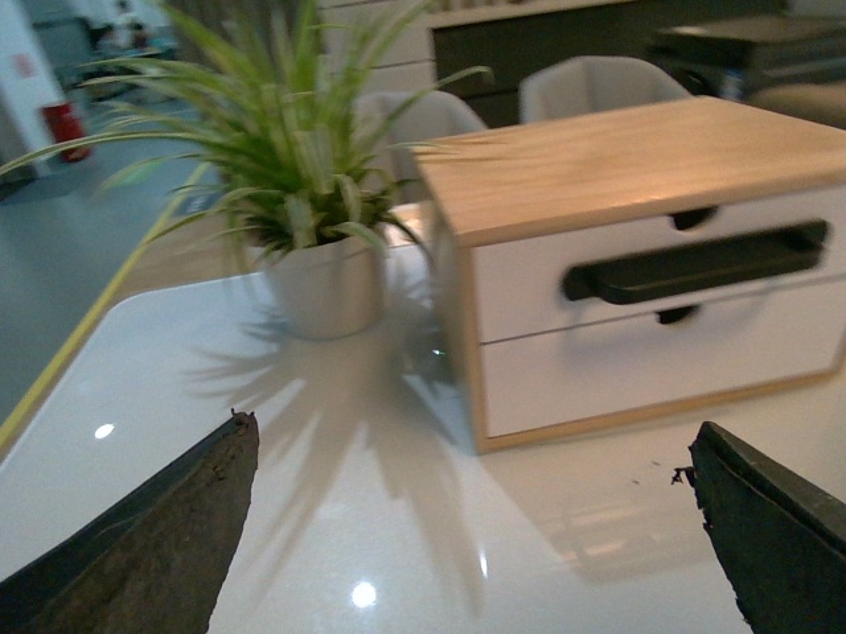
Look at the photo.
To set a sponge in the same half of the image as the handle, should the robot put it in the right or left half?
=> right
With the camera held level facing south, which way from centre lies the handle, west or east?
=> west
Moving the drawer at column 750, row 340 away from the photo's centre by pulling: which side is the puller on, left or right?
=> right
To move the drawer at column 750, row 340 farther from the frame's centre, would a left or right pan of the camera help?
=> left
